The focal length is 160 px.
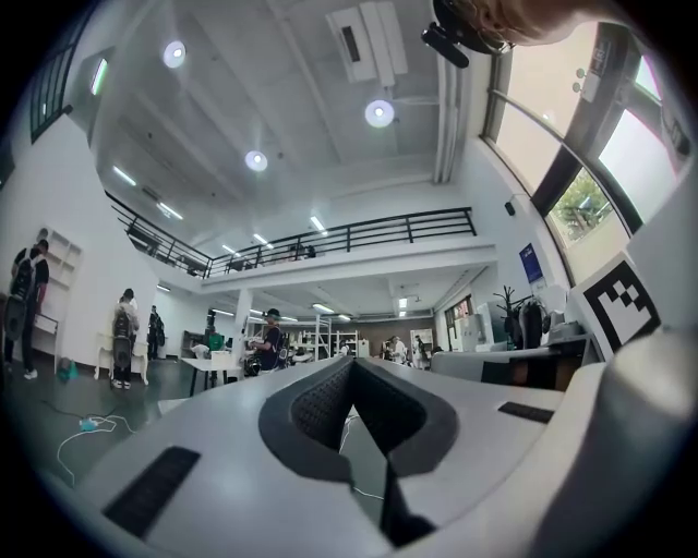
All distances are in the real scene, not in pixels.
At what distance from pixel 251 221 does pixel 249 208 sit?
22.92 inches

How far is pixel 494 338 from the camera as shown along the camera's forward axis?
2074mm

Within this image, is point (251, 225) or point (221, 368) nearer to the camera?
point (221, 368)

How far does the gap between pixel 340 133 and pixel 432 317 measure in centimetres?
713.4

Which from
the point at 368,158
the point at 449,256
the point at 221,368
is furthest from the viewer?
the point at 368,158

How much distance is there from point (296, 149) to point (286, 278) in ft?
11.719

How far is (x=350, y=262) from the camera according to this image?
3.126 metres

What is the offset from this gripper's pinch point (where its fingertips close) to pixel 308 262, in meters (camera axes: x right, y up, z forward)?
(-0.929, 0.356, 3.258)

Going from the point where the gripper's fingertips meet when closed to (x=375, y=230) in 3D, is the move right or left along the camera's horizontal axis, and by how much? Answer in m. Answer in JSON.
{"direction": "right", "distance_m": 0.523}

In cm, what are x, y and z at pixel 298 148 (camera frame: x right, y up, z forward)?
(-148.3, 353.1, 374.8)

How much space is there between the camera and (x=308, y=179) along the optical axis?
458.4 cm

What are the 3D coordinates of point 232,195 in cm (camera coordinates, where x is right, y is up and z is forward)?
(-411.3, 280.0, 461.5)

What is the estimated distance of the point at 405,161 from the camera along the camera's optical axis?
4010 mm

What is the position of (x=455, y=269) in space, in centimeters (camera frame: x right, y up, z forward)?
(196.0, 12.9, 283.2)

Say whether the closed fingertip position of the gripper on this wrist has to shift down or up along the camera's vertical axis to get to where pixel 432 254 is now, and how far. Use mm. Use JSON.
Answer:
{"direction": "up", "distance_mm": 456}

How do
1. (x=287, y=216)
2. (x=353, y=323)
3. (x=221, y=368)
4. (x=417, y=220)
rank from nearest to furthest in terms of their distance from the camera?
(x=221, y=368), (x=417, y=220), (x=287, y=216), (x=353, y=323)

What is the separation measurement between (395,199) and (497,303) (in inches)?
130.37

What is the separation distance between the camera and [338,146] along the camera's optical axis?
378.8cm

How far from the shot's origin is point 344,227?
12.423ft

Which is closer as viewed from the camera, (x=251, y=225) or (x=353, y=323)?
(x=251, y=225)

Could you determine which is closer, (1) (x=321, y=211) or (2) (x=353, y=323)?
(1) (x=321, y=211)

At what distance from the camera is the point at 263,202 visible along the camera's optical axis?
493.4 cm

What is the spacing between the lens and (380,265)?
9.883 ft

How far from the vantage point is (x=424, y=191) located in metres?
3.847

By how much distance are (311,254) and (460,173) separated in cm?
432.2

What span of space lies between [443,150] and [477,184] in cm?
116.7

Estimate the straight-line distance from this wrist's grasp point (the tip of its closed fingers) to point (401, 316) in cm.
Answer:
710.4
